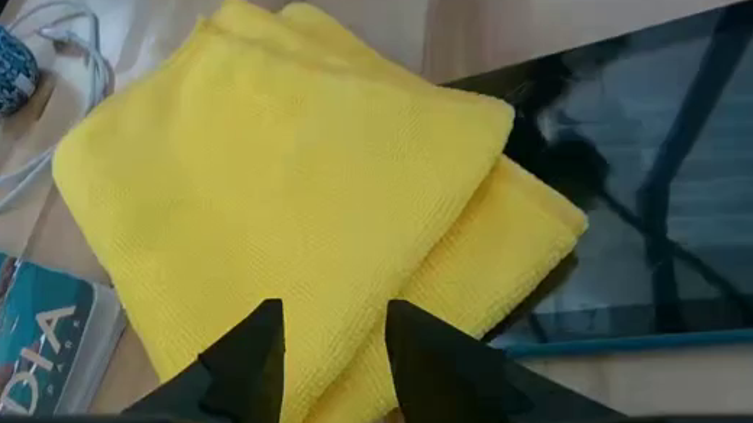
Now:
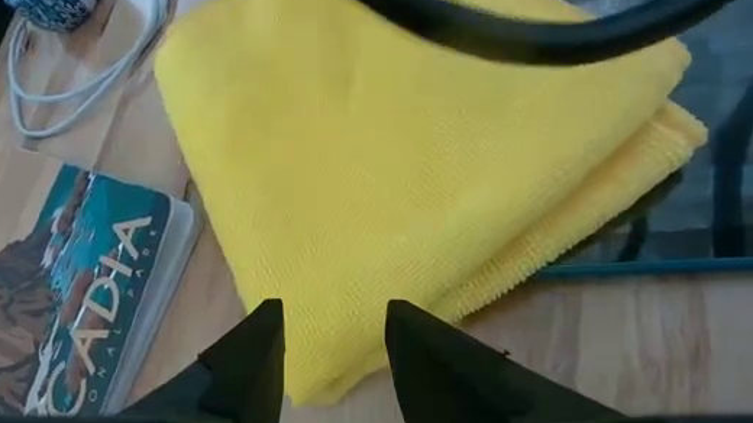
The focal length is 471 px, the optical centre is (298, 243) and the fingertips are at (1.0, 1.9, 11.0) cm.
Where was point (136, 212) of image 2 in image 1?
[60, 301]
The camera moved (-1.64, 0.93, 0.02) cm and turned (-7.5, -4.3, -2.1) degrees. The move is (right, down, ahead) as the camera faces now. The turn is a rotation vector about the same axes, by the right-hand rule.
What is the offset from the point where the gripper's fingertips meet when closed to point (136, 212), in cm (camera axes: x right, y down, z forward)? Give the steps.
In image 1: (60, 301)
Lens distortion: small
Without the rotation = (60, 301) rotated by (7.5, 4.3, 2.1) degrees = (103, 230)
Shift in x = 103 − 136 = -33 px
Pixels from centre = 103 − 298 = -195 px
Depth = (focal length × move right − pixels from centre × move ahead) / shift = (471 × (-1.64) − (-195) × 0.02) / (-33) = (-772.44 − (-3.9)) / (-33) = -768.54 / (-33) = 23.3 cm
Right of the camera = (x − centre x) × depth / focal length = (136 − 298) × 23.3 / 471 = -8.0 cm
Down from the camera = (y − centre y) × depth / focal length = (212 − 243) × 23.3 / 471 = -1.5 cm
From the fingertips = (right, down, depth) − fingertips = (-8.0, -1.5, 23.3) − (1.0, 1.9, 11.0) = (-9.0, -3.4, 12.3) cm
Would closing now pinch that exact spot? no
